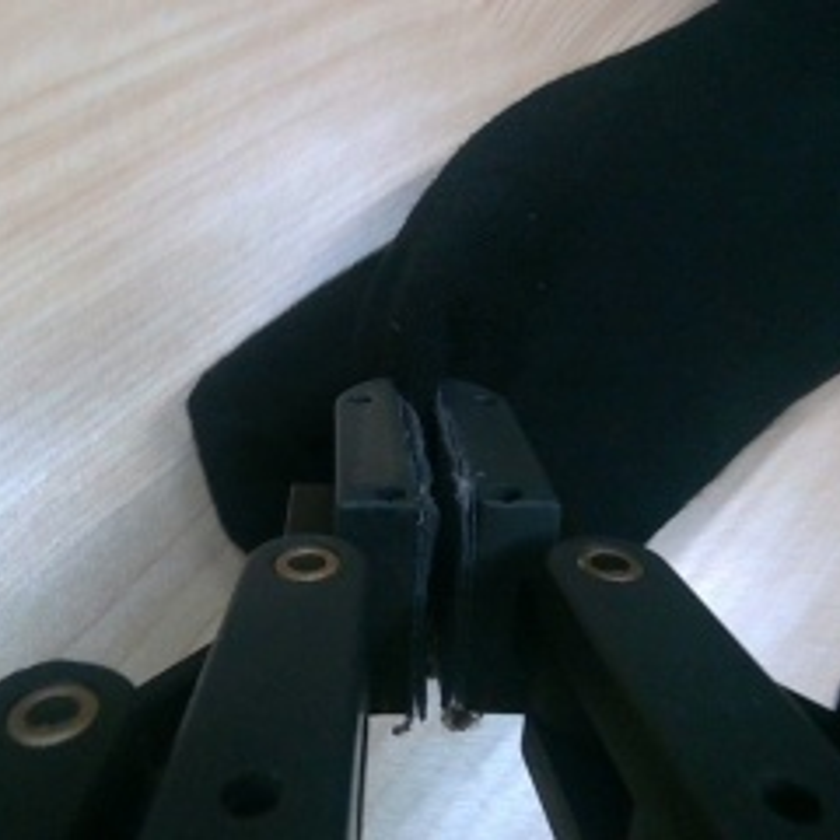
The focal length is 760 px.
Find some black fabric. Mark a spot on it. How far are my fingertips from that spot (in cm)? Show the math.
Where the fingertips would meet: at (408, 471), depth ≈ 11.4 cm
Black fabric: at (722, 211), depth ≈ 18.0 cm
Forward = object depth − fingertip depth = 18.0 − 11.4 = 6.6 cm
Right of the fingertips ≈ 8.1 cm
Down from the fingertips ≈ -5.7 cm
Straight-line distance = √(forward² + right² + down²) = √(6.6² + 8.1² + (-5.7)²) = 11.9 cm
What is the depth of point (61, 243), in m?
0.155
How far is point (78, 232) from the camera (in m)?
0.156
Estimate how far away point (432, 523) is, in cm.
8.6
